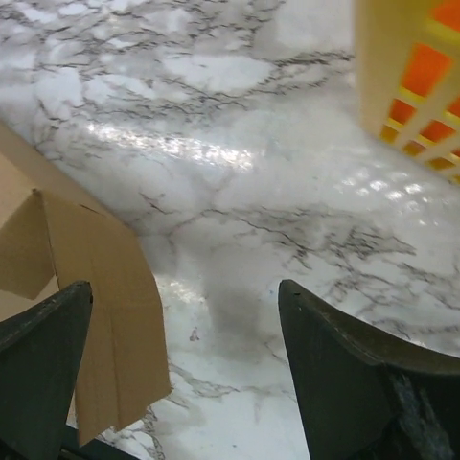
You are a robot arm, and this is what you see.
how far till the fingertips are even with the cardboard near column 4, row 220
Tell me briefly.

1.1 inches.

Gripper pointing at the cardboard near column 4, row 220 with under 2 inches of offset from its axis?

nope

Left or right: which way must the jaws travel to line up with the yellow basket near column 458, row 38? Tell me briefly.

The answer is right.

